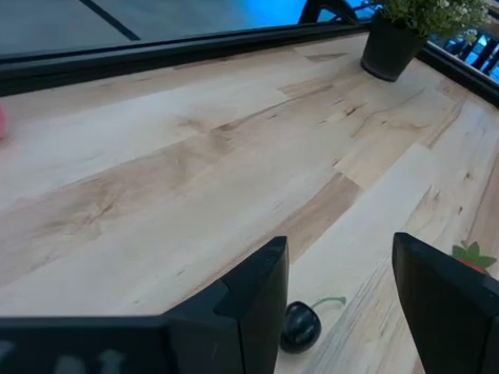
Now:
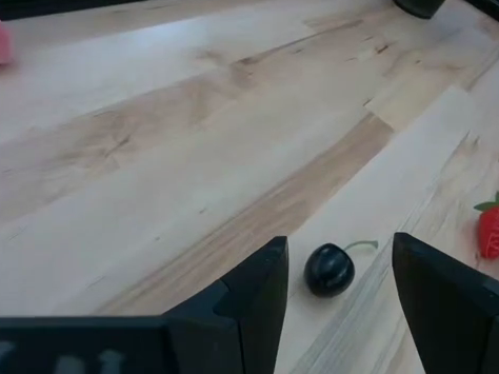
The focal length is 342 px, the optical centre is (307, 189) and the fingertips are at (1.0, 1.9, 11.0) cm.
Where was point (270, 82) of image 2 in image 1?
[246, 147]
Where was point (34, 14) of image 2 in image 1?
[28, 90]
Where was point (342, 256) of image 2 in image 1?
[309, 313]
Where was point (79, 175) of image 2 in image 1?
[64, 241]
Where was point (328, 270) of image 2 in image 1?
[296, 327]
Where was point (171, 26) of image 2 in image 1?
[155, 97]
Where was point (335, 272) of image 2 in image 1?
[303, 328]
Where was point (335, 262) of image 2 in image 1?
[302, 320]
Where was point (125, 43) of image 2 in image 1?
[113, 114]
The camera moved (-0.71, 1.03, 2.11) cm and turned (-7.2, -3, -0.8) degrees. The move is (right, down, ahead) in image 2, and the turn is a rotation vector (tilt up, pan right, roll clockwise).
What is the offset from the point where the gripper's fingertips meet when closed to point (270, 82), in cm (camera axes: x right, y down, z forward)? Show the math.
In image 1: (246, 147)
Lens distortion: small
With the camera's turn undone = (246, 147) rotated by (7.2, 3, 0.8) degrees = (264, 102)
Shift in y = 102 - 82 = 20 px
Pixels from centre = 102 - 189 = -87 px
Depth = (focal length * move down - pixels from centre * move ahead) / shift = (342 * 1.03 - (-87) * 2.11) / 20 = (352.26 - (-183.57)) / 20 = 535.83 / 20 = 26.8 cm
Right of the camera = (x - centre x) * depth / focal length = (270 - 307) * 26.8 / 342 = -2.9 cm
Down from the camera = (y - centre y) * depth / focal length = (82 - 189) * 26.8 / 342 = -8.4 cm
From the fingertips = (right, down, depth) - fingertips = (-2.9, -8.4, 26.8) - (1.0, 1.9, 11.0) = (-3.9, -10.3, 15.8) cm
Would the fingertips close on that exact spot? no
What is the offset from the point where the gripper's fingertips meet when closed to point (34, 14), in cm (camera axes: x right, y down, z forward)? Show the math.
In image 1: (28, 90)
Lens distortion: small
With the camera's turn undone = (28, 90) rotated by (7.2, 3, 0.8) degrees = (47, 43)
Shift in y = 43 - 14 = 29 px
Pixels from centre = 43 - 189 = -146 px
Depth = (focal length * move down - pixels from centre * move ahead) / shift = (342 * 1.03 - (-146) * 2.11) / 29 = (352.26 - (-308.06)) / 29 = 660.32 / 29 = 22.8 cm
Right of the camera ≈ -18.5 cm
Down from the camera ≈ -11.9 cm
From the fingertips = (right, down, depth) - fingertips = (-18.5, -11.9, 22.8) - (1.0, 1.9, 11.0) = (-19.5, -13.8, 11.8) cm
Would the fingertips close on that exact spot? no
